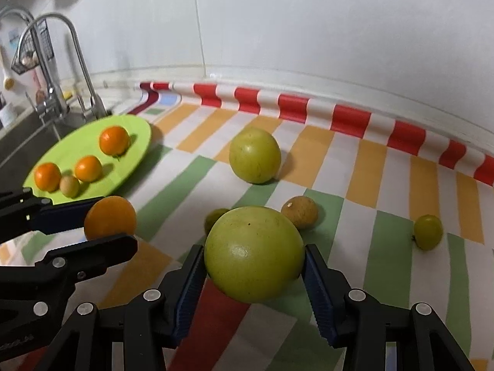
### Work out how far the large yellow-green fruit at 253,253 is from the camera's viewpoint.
95 mm

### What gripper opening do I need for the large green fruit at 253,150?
47 mm

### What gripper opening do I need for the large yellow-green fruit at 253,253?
45 mm

